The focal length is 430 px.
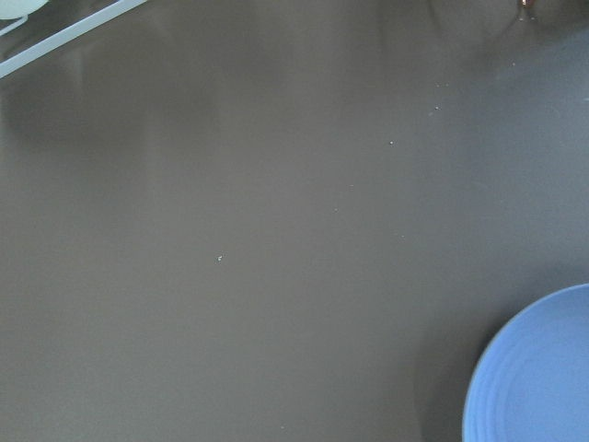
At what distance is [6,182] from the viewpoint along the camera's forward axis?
354mm

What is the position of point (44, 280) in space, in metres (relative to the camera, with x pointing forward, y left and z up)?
(0.350, 0.205, -0.047)

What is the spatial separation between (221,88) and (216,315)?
0.621 ft

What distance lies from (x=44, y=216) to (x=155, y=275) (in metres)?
0.10

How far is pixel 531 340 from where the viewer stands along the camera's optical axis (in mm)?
345

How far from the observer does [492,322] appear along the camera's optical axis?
35.5 cm

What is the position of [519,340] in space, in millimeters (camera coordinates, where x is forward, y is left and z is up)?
(342, -180, -93)

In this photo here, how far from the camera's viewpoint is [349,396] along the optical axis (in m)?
0.35

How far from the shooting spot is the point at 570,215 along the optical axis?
14.18 inches

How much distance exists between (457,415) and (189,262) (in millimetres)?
253

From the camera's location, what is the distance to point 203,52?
0.36 metres

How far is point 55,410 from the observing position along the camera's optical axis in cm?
34.3

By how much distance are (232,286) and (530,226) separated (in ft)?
0.83

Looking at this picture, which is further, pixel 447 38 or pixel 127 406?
pixel 447 38

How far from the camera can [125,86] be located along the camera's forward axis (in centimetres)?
36.0

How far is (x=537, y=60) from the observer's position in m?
0.37

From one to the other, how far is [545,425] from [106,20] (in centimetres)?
49.5

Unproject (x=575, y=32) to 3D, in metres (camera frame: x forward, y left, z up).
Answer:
(0.369, -0.244, 0.166)

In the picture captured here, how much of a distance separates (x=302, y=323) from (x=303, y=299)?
19 mm
